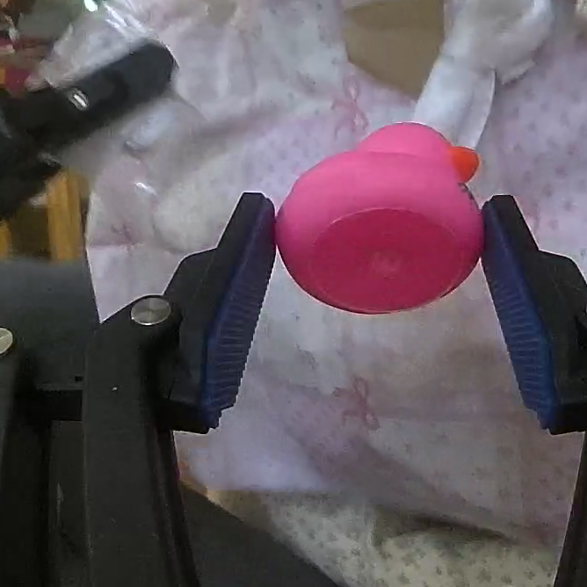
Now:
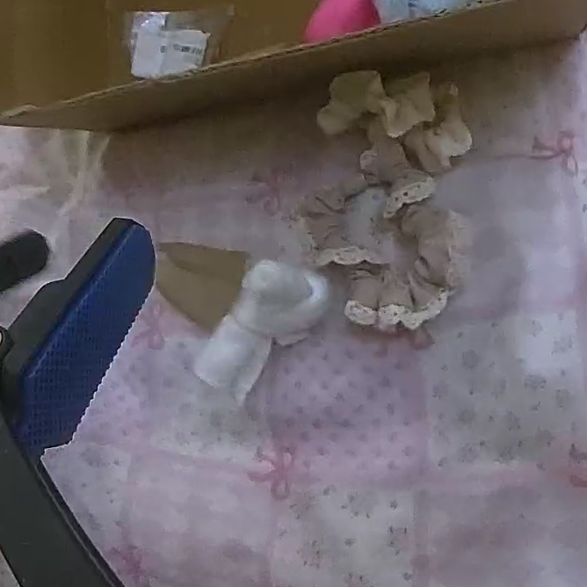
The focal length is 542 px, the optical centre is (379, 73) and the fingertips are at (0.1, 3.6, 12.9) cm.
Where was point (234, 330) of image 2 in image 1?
[449, 73]
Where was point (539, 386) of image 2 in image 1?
out of view
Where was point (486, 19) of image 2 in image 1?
out of view
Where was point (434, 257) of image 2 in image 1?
out of view
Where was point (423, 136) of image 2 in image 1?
out of view
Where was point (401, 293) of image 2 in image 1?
out of view
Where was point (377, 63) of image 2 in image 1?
out of view
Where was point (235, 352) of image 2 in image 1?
[453, 104]
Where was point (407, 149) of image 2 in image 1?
out of view
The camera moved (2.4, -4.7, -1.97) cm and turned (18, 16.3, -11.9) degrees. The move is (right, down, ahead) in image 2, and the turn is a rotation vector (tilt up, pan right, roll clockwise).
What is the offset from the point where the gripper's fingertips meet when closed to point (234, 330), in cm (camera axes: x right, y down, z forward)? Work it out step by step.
In image 1: (449, 73)
Lens distortion: too large to triangulate
Depth ≈ 19.8 cm
Right of the camera ≈ -5.9 cm
Down from the camera ≈ 10.5 cm
From the fingertips = (right, down, depth) - fingertips = (-5.9, 10.5, 19.8) - (0.1, 3.6, 12.9) = (-6.0, 6.9, 6.9) cm
If I closed now, would that point be between the fingertips? no
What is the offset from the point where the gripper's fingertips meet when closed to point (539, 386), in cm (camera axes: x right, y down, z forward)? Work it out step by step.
In image 1: out of view, so can't triangulate
Depth ≈ 15.7 cm
Right of the camera ≈ 5.5 cm
Down from the camera ≈ 10.7 cm
From the fingertips = (right, down, depth) - fingertips = (5.5, 10.7, 15.7) - (0.1, 3.6, 12.9) = (5.4, 7.1, 2.8) cm
If I closed now, would that point be between the fingertips? no
